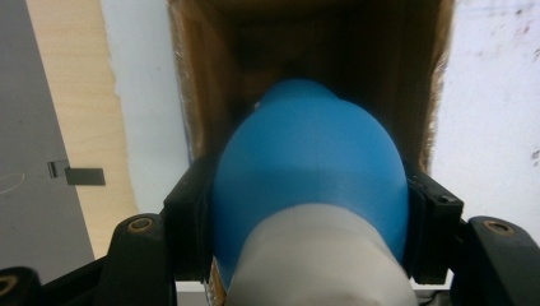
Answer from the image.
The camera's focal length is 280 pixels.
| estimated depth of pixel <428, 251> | 7.4 cm |
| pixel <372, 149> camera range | 7.7 cm |
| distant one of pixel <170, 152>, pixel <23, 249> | pixel <23, 249> |
